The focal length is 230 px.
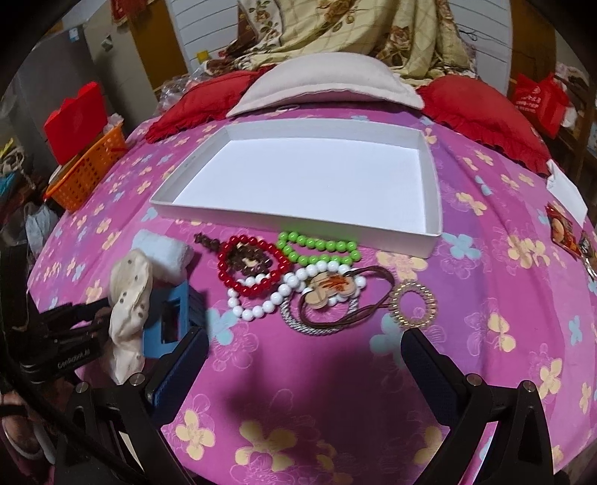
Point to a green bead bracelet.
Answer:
(317,244)

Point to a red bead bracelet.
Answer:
(224,261)

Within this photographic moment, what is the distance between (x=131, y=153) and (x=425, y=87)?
0.845 meters

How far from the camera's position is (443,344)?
0.142 m

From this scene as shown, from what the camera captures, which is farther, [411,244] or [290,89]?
[290,89]

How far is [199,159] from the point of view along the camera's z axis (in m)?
0.321

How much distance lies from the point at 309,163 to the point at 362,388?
0.266 meters

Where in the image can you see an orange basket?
(90, 172)

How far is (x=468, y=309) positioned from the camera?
15.1 centimetres

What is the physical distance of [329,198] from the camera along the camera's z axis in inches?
9.49

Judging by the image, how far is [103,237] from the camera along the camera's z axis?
294mm

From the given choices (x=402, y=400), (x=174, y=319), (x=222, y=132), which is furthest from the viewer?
(x=222, y=132)

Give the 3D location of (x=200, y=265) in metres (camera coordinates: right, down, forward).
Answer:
(-0.102, 0.000, 0.219)

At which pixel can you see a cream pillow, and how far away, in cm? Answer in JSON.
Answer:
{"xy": [328, 82], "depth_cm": 35.7}

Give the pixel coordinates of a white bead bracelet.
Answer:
(261, 310)

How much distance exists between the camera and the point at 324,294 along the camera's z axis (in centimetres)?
16.0

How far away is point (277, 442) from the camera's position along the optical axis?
0.124 meters

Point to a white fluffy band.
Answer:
[164,250]

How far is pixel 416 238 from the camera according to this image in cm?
16.7

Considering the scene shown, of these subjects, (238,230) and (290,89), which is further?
(290,89)

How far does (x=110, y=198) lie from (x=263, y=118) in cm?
39.0

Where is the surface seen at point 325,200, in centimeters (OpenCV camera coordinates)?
(2.6, -7.0, 24.1)

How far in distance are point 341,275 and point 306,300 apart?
0.033m
